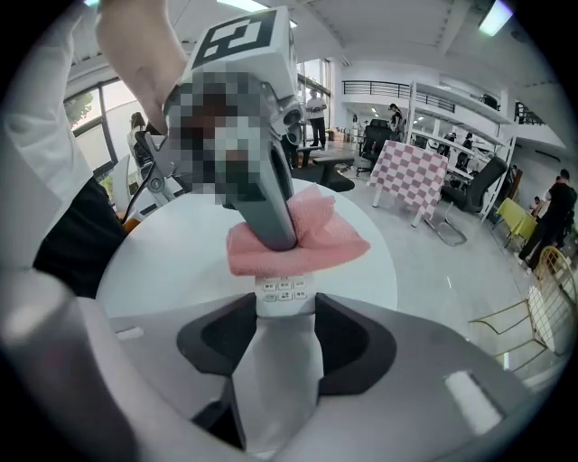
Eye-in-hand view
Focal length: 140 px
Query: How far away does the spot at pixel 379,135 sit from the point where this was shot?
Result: 77.8 inches
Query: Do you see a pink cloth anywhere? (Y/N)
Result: Y
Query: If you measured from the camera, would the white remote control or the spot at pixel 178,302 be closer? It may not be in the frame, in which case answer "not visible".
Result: the white remote control
